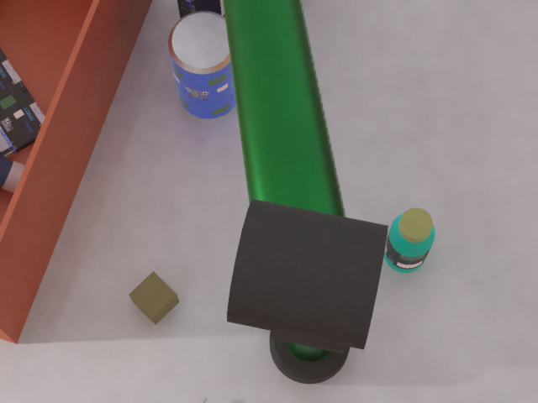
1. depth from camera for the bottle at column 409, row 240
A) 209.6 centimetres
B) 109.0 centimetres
B)
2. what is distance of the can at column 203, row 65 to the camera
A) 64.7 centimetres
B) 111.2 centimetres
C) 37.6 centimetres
B)
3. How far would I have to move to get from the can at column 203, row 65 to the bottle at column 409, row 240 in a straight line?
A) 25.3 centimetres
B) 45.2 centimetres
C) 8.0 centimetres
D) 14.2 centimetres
A)
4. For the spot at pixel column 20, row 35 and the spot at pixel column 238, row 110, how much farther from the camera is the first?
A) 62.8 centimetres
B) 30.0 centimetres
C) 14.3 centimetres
A)
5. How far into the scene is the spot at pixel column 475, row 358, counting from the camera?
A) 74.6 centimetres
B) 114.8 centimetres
B)
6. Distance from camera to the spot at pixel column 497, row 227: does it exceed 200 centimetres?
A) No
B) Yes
A)
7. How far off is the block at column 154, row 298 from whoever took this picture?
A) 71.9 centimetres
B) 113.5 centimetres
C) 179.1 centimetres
B)
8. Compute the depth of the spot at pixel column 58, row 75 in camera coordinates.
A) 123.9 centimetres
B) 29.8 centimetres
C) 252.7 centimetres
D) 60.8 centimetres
A)
